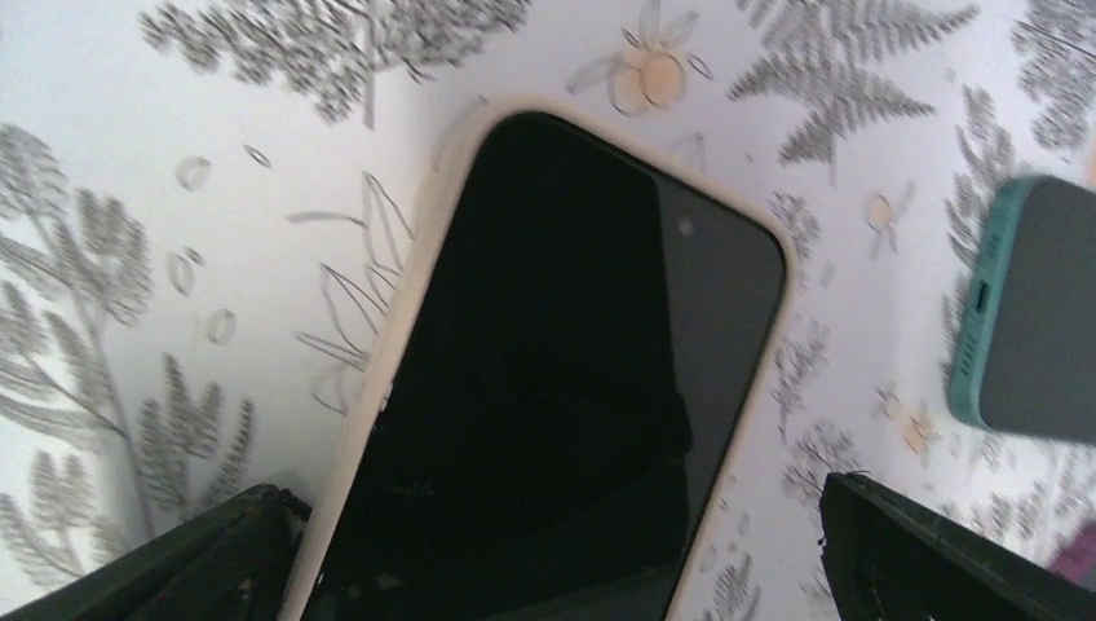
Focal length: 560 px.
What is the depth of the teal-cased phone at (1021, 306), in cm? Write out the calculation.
True size ≈ 7.1 cm
Opposite edges: (1021, 176), (1021, 434)
Apparent size = 434 - 176 = 258 px
Distance = focal length · true size / apparent size = 560 · 7.1 / 258 = 15.4 cm
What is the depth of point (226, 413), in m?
0.092
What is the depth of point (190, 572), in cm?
7.1
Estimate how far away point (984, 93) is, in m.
0.143
